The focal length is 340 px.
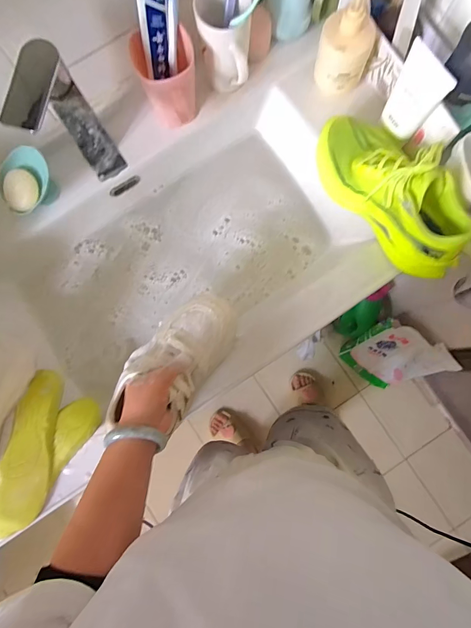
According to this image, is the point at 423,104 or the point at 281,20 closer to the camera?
the point at 423,104

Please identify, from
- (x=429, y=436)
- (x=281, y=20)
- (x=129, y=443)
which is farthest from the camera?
(x=429, y=436)

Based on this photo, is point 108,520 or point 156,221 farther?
point 156,221

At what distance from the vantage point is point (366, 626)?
0.587 feet

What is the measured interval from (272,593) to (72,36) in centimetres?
66.2

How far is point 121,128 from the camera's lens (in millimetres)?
635

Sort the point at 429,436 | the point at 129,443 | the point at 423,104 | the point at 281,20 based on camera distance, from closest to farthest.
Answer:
1. the point at 129,443
2. the point at 423,104
3. the point at 281,20
4. the point at 429,436

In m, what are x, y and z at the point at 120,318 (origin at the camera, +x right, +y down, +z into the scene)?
(-0.204, 0.009, 0.616)

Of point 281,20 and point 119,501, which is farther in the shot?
point 281,20

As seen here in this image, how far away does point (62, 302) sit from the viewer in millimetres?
628

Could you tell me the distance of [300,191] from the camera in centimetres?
65.2

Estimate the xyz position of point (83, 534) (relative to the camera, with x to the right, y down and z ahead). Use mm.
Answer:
(-151, 220, 331)

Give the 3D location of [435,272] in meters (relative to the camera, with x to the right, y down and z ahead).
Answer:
(0.288, -0.059, 0.492)

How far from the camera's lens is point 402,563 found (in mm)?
219

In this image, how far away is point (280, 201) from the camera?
2.126 feet

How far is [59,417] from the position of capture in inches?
20.26

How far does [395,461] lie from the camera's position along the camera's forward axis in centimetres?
125.3

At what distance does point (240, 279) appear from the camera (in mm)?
625

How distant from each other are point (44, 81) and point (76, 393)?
1.429ft

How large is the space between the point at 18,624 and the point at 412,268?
595 millimetres

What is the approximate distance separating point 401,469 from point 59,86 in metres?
1.454

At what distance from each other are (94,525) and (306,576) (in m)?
0.226

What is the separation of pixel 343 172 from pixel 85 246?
45.6 centimetres
